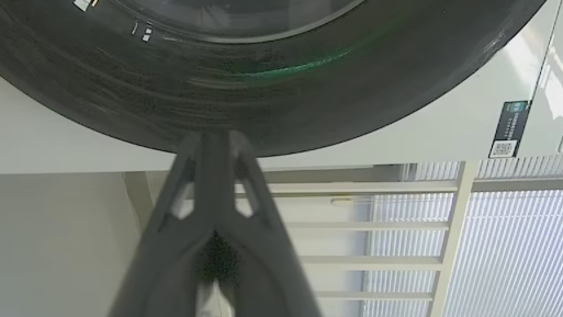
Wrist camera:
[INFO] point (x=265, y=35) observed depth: 464 mm
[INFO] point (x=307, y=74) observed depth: 465 mm
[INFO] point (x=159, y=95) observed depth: 467 mm
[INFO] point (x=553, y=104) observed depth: 613 mm
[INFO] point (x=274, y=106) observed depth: 471 mm
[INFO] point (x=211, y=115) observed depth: 471 mm
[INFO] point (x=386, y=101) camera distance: 449 mm
